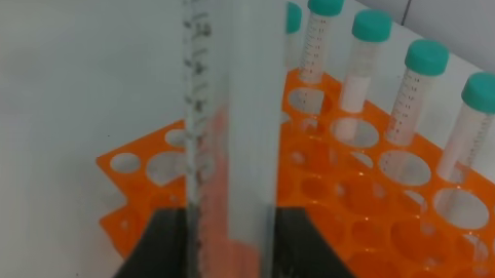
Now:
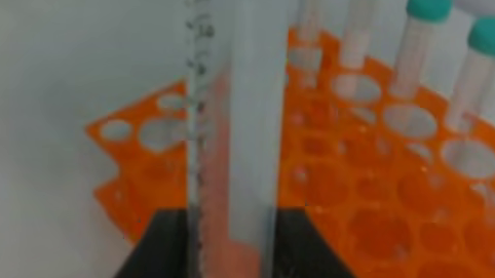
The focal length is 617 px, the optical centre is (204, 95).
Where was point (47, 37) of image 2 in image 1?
[57, 62]
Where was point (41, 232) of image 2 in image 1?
[45, 257]
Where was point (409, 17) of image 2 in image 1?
[407, 68]
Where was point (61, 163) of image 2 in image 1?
[66, 189]
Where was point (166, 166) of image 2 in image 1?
[171, 201]
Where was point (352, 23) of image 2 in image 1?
[354, 70]
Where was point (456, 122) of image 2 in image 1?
[449, 172]
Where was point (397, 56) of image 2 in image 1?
[395, 104]
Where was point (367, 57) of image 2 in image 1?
[366, 103]
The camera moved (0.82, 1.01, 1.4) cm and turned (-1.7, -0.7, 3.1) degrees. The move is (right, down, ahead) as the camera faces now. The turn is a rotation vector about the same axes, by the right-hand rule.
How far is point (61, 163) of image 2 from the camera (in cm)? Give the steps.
Same point in image 1: (66, 189)
Lens distortion: small
Without the rotation = (66, 189) rotated by (1.7, 0.7, -3.1) degrees = (79, 177)
Disparity in x = 79 - 61 = 18 px
Pixels from centre = 79 - 204 = -125 px
Depth = (focal length * move right - pixels from centre * move ahead) / disparity = (617 * 0.82 - (-125) * 1.4) / 18 = (505.94 - (-175)) / 18 = 680.94 / 18 = 37.8 cm
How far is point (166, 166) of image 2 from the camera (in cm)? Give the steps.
Same point in image 1: (171, 201)
Lens distortion: small
Without the rotation = (171, 201) rotated by (1.7, 0.7, -3.1) degrees = (184, 184)
Disparity in x = 184 - 166 = 18 px
Pixels from centre = 184 - 204 = -20 px
Depth = (focal length * move right - pixels from centre * move ahead) / disparity = (617 * 0.82 - (-20) * 1.4) / 18 = (505.94 - (-28)) / 18 = 533.94 / 18 = 29.7 cm
